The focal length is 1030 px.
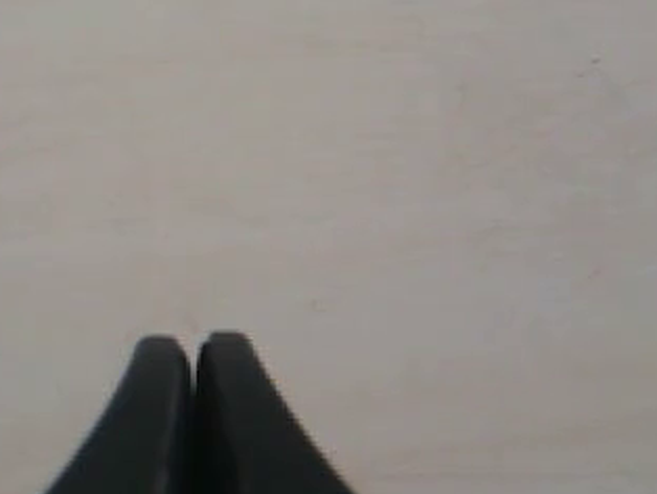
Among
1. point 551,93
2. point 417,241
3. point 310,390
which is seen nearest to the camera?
point 310,390

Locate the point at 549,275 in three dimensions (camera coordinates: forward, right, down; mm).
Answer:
(354, 72, 8)

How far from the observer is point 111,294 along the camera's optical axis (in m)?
0.35

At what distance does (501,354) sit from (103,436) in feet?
0.82

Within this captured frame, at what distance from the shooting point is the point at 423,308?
345mm

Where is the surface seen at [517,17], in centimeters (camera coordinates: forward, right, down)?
(46.8, 8.4, -10.3)

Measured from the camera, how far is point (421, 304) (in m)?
0.35

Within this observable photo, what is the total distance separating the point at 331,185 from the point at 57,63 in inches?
6.09

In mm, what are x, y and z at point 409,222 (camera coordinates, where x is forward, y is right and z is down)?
(374, 28, -9)

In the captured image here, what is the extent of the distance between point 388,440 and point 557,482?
0.05 meters

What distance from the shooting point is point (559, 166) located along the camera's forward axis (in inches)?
15.51

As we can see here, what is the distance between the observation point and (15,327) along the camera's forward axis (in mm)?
344

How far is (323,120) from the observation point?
16.50 inches

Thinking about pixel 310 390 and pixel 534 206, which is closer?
pixel 310 390

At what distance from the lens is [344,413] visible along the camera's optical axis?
1.039 feet

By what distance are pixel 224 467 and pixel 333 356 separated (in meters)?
0.24

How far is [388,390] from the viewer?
12.70 inches

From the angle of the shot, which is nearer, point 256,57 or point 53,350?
point 53,350

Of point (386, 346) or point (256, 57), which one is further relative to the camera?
point (256, 57)

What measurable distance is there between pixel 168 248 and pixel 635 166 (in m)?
0.17

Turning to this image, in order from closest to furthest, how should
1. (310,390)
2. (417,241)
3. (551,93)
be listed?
(310,390), (417,241), (551,93)

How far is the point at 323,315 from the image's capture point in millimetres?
344

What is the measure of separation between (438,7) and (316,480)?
1.357ft
